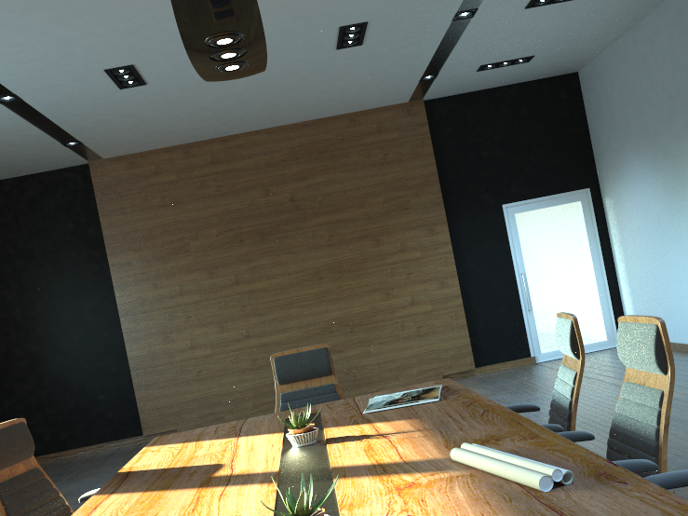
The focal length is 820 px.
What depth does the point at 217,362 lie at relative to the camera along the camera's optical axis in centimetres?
1065

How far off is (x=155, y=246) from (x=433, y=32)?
15.3ft

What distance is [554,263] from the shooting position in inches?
436

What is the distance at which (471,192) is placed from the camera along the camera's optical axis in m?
11.0

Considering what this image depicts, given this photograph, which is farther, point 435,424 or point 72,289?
point 72,289

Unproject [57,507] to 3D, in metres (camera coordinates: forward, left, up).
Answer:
(3.99, 1.41, -1.23)

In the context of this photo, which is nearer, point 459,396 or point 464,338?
point 459,396

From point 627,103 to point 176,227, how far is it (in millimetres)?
5751

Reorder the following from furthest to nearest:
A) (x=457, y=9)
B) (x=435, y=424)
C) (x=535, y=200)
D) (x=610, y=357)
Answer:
(x=535, y=200) > (x=610, y=357) > (x=457, y=9) > (x=435, y=424)

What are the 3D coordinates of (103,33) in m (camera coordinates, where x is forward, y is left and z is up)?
(6.39, 1.83, 1.71)

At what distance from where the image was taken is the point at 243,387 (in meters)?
10.7

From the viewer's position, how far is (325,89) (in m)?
9.47

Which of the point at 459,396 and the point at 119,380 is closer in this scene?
the point at 459,396

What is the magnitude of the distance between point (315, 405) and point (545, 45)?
20.2ft

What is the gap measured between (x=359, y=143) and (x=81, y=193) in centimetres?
368

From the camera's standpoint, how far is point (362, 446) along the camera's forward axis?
3.29 m

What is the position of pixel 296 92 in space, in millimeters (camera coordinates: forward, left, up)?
(9337, 531, 1838)

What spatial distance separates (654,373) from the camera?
2987 mm

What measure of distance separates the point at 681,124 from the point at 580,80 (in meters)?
2.72

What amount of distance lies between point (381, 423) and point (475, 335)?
7368 millimetres

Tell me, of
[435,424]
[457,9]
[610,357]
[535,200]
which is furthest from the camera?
[535,200]

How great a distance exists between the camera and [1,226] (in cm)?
1069

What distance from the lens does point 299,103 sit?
32.4 ft
